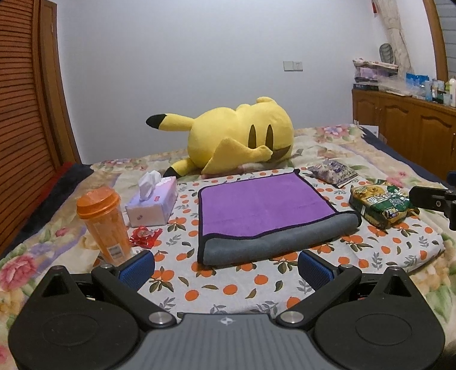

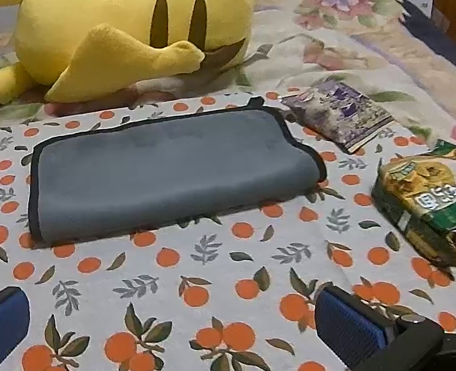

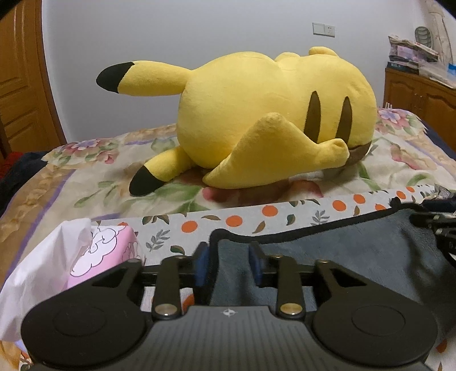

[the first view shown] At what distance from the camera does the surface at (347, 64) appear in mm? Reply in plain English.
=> Approximately 1636 mm.
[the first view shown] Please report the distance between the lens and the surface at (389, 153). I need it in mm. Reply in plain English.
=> It's roughly 810 mm from the lens.
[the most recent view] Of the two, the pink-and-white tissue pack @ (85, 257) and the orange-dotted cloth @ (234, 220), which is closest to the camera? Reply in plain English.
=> The pink-and-white tissue pack.
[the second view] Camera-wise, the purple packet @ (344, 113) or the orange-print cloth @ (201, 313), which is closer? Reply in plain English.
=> That's the orange-print cloth.
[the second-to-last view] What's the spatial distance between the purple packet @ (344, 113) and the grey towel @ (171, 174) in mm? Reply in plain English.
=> 241 mm or so.
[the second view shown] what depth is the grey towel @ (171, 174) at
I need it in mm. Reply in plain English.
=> That's 466 mm.
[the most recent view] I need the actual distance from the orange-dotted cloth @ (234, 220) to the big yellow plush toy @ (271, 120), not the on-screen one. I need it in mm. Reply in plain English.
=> About 130 mm apart.
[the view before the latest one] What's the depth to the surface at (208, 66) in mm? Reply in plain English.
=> I'd say 687 mm.
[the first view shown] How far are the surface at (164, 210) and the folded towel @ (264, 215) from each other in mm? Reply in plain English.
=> Straight line: 217 mm.
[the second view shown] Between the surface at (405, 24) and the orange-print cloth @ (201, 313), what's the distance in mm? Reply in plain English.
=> The distance is about 925 mm.
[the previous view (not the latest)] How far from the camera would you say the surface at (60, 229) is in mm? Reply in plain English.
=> I'd estimate 391 mm.
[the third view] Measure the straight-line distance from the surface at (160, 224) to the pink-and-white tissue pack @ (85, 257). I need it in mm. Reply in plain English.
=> About 128 mm, straight-line.
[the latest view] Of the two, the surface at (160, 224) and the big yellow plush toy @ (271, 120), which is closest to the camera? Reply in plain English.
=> The big yellow plush toy @ (271, 120), it seems.
